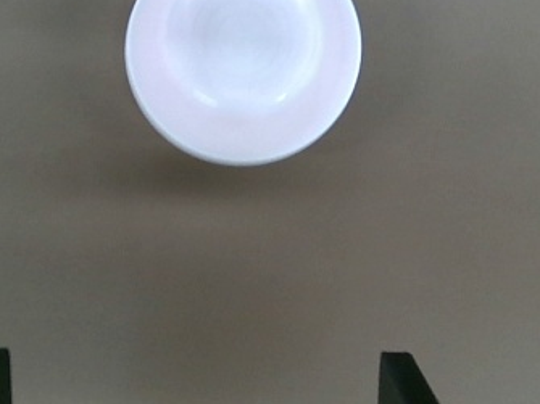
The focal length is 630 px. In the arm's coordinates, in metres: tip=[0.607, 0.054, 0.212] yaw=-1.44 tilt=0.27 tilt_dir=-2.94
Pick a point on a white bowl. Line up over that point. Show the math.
White bowl: pixel (244, 32)
Where the gripper would land: (210, 108)
Offset right in the image: about 0.020 m
Offset up in the image: about 0.043 m
Image right, in the arm's axes = (cos(yaw), sin(yaw)) = (cos(-1.44), sin(-1.44)) = (0.130, -0.991)
Image up, in the arm's axes = (-sin(yaw), cos(yaw)) = (0.991, 0.130)
Move = offset right * image right + offset up * image up = 0.020 * (0.130, -0.991) + 0.043 * (0.991, 0.130) = (0.045, -0.014) m
Target = tip + move = (0.607, 0.054) + (0.045, -0.014) = (0.652, 0.040) m
Length of the move = sqrt(0.045^2 + (-0.014)^2) = 0.047 m
Lined up before moving (within 0.02 m)? 0.047 >= 0.02, so no
